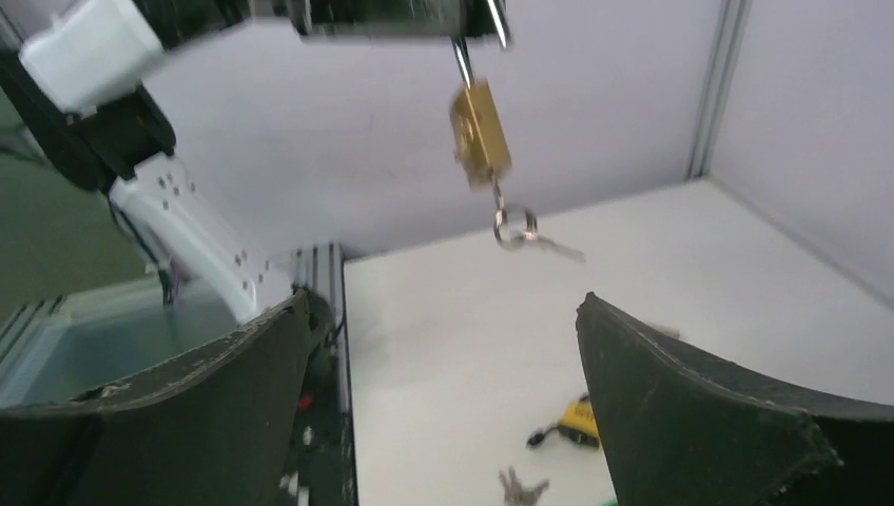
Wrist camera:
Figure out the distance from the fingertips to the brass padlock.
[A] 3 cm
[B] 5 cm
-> B
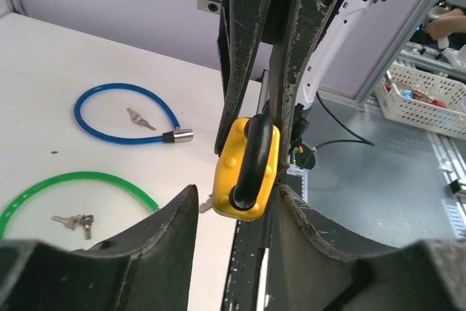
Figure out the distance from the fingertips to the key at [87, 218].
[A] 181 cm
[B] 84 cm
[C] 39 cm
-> C
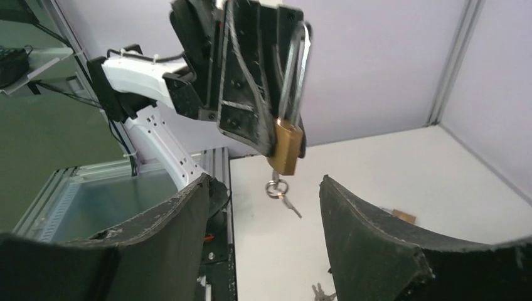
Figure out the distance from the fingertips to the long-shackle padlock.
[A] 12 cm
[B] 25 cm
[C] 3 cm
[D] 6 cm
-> C
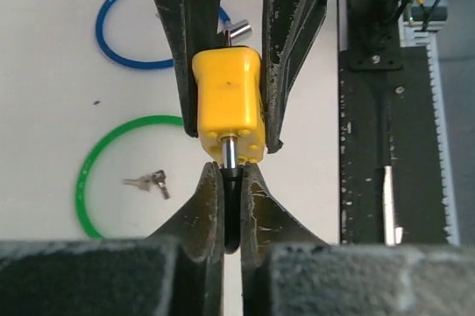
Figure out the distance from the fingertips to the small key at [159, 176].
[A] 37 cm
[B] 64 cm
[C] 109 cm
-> A
